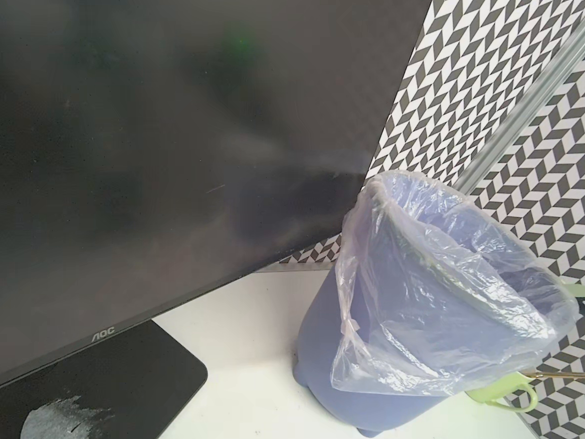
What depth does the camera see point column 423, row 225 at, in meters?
0.347 meters
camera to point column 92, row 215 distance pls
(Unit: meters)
0.156 meters
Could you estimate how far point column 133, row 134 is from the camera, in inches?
6.2 inches
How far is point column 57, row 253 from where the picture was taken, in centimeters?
14.8 centimeters
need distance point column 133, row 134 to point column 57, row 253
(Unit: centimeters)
6.6 centimeters
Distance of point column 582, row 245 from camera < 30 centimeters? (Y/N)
N
